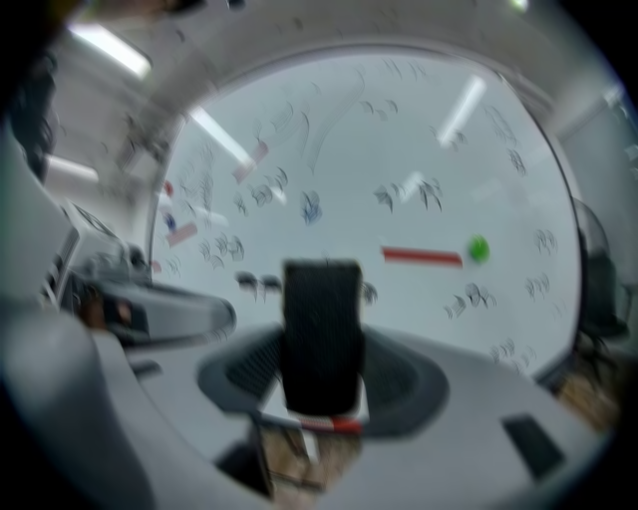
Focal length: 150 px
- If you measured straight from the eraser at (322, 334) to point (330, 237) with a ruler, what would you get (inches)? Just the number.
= 4.9
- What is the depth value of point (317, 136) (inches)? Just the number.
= 8.1
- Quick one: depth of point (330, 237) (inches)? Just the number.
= 7.5
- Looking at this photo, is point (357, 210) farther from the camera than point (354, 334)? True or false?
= true
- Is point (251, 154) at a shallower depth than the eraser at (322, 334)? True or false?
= false
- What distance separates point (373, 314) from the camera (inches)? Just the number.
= 6.8
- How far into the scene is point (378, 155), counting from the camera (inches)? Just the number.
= 7.2
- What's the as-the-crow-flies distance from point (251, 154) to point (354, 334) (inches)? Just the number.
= 12.2
